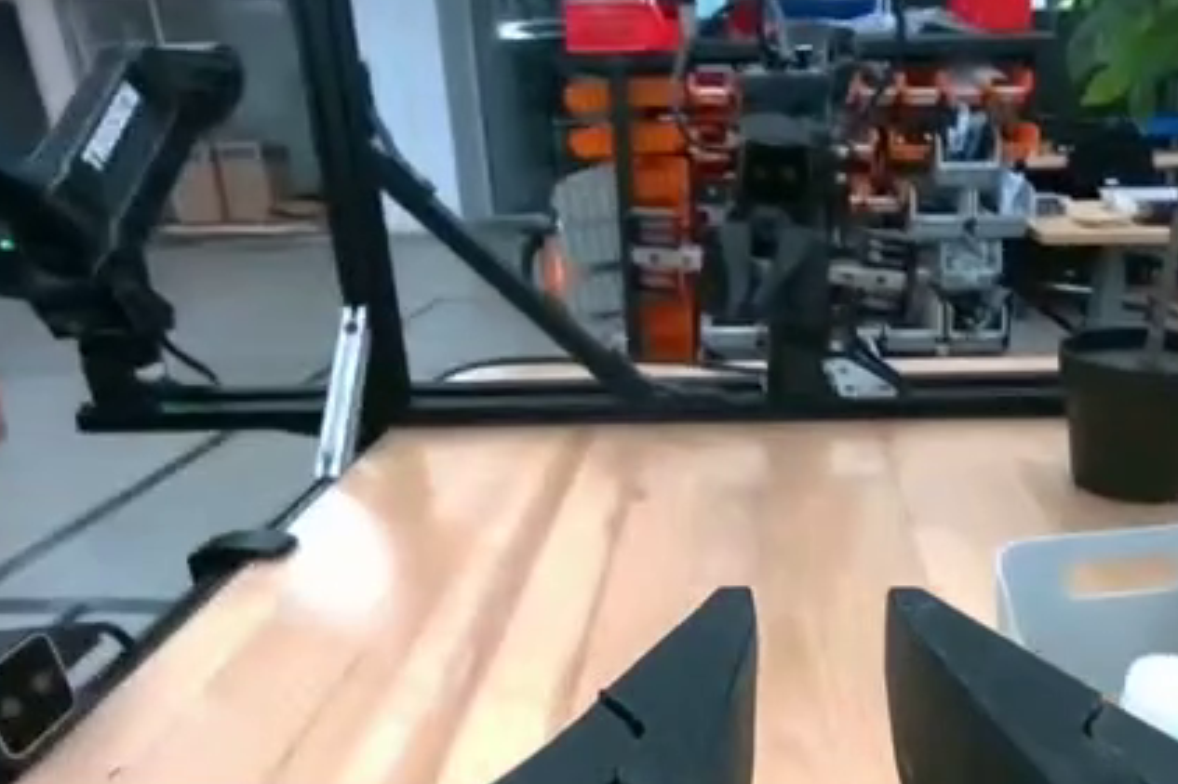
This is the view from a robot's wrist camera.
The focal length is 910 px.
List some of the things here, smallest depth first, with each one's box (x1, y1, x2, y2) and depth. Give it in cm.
orange storage bin: [1002, 123, 1041, 165], 219.8 cm
cardboard box: [212, 142, 290, 223], 462.4 cm

